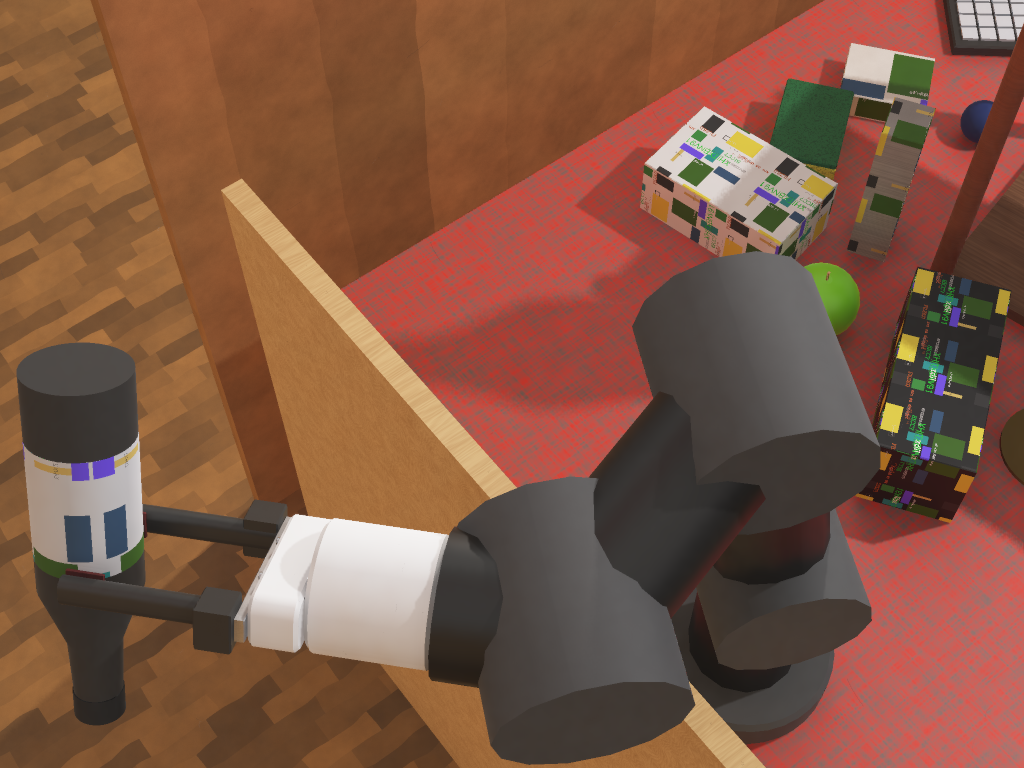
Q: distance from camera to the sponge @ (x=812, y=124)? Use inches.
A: 56
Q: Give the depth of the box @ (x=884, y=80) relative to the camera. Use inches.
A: 58
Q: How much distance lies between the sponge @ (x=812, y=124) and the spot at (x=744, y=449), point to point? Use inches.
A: 30
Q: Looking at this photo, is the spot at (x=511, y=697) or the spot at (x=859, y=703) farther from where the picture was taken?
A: spot at (x=859, y=703)
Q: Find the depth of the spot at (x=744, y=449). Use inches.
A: 29
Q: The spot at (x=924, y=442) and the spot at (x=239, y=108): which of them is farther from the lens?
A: spot at (x=239, y=108)
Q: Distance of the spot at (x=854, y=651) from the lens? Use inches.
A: 46
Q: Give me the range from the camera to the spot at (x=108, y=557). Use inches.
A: 31
